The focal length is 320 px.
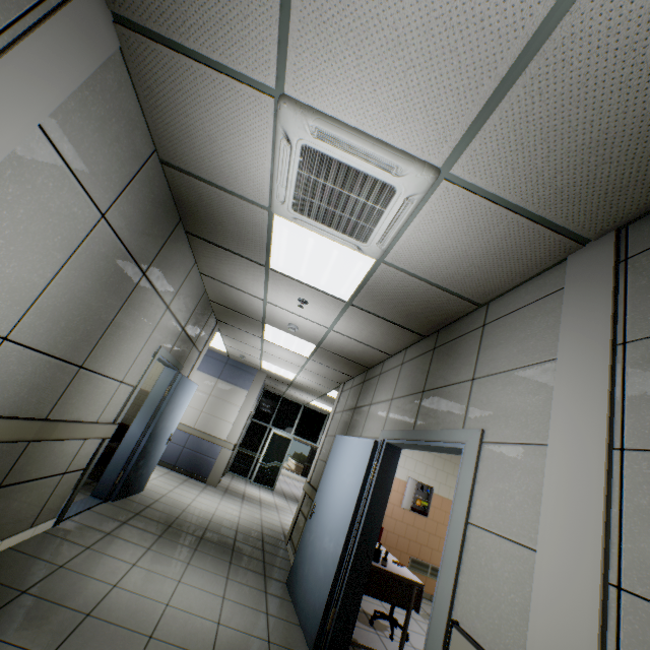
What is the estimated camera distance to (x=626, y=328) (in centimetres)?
152

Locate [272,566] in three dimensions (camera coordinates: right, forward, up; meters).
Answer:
(-0.78, 4.85, -3.60)

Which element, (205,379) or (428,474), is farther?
(205,379)

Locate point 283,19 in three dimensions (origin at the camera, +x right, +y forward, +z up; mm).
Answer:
(-186, 1470, 1380)

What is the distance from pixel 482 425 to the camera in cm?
220

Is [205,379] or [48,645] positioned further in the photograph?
[205,379]

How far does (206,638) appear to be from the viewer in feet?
8.97

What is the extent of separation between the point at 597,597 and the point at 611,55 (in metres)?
1.96

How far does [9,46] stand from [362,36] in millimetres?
1495

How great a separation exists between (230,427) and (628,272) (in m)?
9.16

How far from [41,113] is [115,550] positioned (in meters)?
4.07

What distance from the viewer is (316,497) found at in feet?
15.4

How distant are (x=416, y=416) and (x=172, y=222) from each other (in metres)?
3.13

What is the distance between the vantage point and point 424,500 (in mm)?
6871

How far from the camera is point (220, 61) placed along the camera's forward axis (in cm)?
173

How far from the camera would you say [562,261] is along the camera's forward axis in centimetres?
211

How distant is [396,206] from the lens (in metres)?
2.11

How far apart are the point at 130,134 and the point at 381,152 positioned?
176cm

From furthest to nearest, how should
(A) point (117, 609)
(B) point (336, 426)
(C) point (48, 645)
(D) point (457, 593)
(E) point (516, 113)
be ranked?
(B) point (336, 426) > (A) point (117, 609) > (C) point (48, 645) > (D) point (457, 593) > (E) point (516, 113)

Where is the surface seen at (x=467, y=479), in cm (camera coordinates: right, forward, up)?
(91, 208, -99)

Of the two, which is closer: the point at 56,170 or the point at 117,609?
the point at 56,170

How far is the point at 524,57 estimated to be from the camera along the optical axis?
129 cm

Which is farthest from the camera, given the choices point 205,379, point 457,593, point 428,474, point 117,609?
point 205,379
